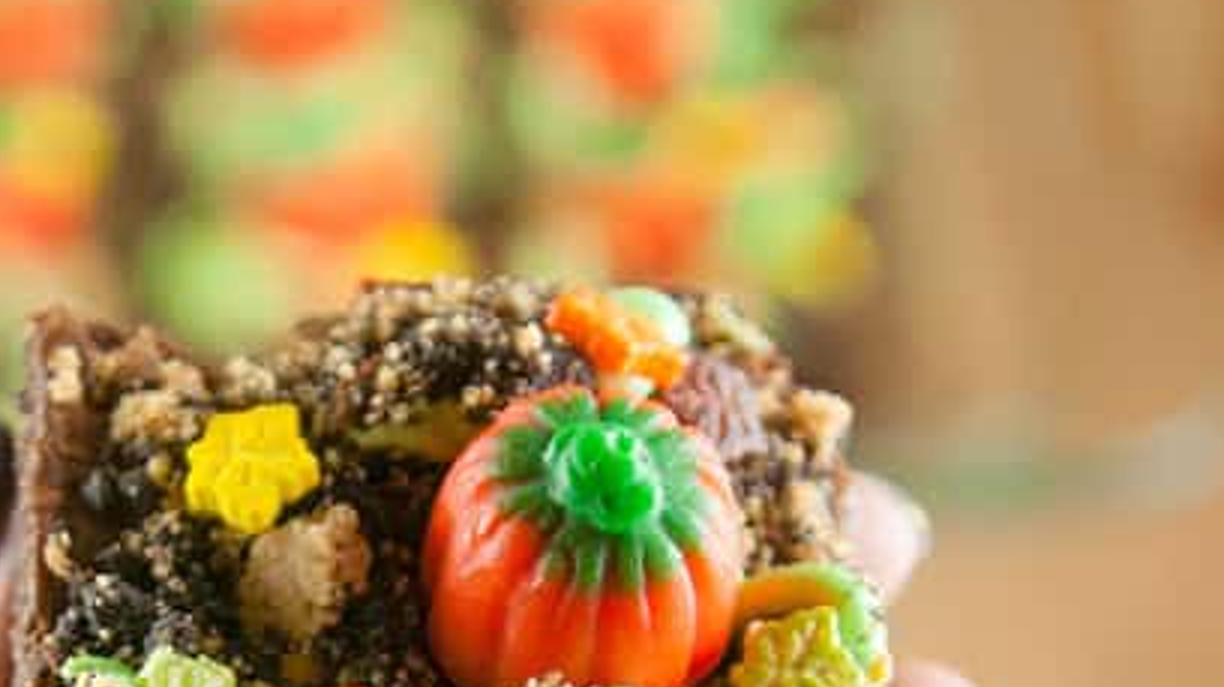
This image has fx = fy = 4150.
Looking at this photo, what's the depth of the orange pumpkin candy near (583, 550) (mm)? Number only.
253
